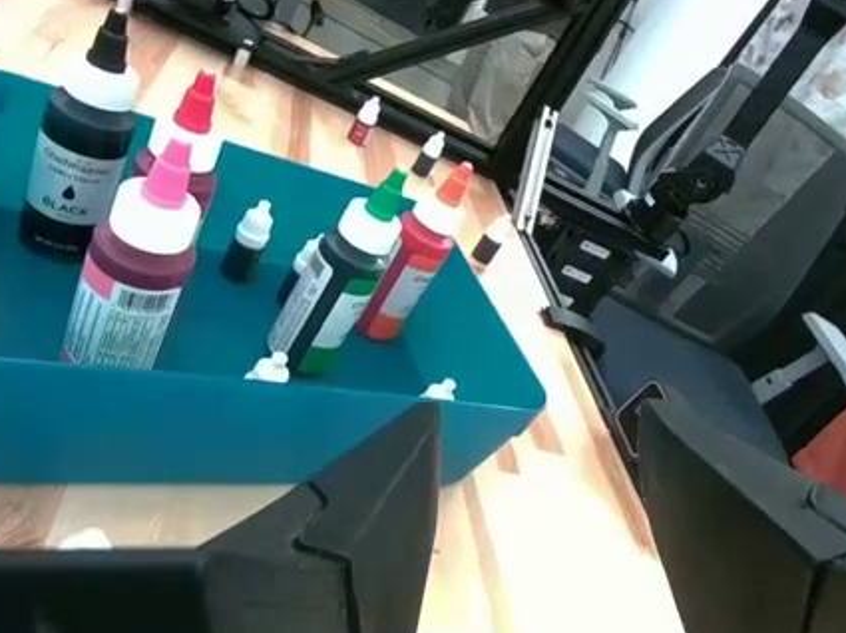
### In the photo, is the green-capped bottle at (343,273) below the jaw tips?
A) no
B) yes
A) no

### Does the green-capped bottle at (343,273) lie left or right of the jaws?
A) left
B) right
A) left

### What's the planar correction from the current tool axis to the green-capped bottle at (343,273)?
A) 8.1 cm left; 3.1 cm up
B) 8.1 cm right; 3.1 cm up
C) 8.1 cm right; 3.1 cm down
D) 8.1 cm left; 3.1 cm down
D) 8.1 cm left; 3.1 cm down

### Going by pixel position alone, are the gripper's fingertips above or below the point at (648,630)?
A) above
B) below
A) above

